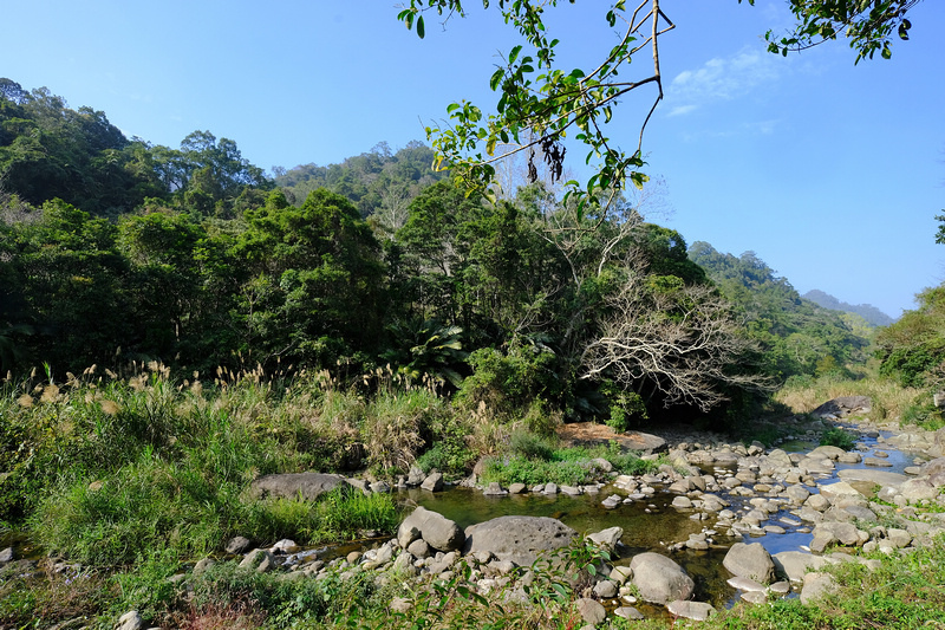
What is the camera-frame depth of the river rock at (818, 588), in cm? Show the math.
Edges: (801, 588), (837, 588)
Actual span parallel to the image plane: about 32.2 cm
Span in pixels = 837 - 801 = 36 px
Focal length: about 460 px
Distance from the camera = focal length * actual span / span in pixels = 460 * 32.2 / 36 = 411.4 cm
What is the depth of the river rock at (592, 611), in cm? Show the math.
Edges: (576, 609), (605, 609)
Actual span parallel to the image plane: about 24.1 cm
Span in pixels = 605 - 576 = 29 px
Distance from the camera = focal length * actual span / span in pixels = 460 * 24.1 / 29 = 382.3 cm
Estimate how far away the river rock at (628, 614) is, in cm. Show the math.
Edges: (614, 613), (641, 613)
Actual span parallel to the image plane: about 24.2 cm
Span in pixels = 641 - 614 = 27 px
Distance from the camera = focal length * actual span / span in pixels = 460 * 24.2 / 27 = 412.3 cm
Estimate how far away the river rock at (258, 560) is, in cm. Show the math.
Edges: (238, 564), (274, 567)
Actual span parallel to the image plane: about 36.5 cm
Span in pixels = sqrt((274 - 238)^2 + (567 - 564)^2) = 36 px
Distance from the camera = focal length * actual span / span in pixels = 460 * 36.5 / 36 = 466.4 cm
